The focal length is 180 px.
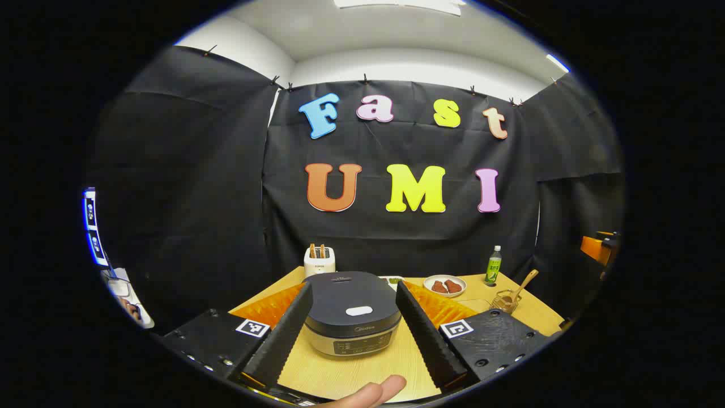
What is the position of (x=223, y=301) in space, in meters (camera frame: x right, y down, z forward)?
(-0.736, 0.575, 0.620)

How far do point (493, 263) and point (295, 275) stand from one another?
933 mm

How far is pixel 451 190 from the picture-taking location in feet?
3.165

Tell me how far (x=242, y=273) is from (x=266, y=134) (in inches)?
37.74

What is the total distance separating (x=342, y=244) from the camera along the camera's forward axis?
0.996m

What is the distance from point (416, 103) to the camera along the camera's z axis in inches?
37.23

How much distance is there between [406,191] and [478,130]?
0.708m

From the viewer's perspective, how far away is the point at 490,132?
34.72 inches

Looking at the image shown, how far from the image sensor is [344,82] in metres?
0.971

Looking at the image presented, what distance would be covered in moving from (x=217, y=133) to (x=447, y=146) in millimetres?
1297

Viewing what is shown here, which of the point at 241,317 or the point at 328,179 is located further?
the point at 328,179

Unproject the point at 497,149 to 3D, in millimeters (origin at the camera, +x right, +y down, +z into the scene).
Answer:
(901, -424, 878)

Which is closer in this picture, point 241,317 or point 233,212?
point 241,317

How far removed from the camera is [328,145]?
1.016 meters

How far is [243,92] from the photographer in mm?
674

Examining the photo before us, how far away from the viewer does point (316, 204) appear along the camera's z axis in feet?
3.288

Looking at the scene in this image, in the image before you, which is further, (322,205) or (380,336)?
(322,205)

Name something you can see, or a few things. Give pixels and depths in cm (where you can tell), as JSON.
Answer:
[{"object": "wooden tabletop", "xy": [363, 374]}, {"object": "green bottle", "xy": [493, 264], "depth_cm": 61.1}, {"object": "rice cooker", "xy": [352, 319], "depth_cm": 24.7}, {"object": "white toaster", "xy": [319, 260], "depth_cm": 64.1}]
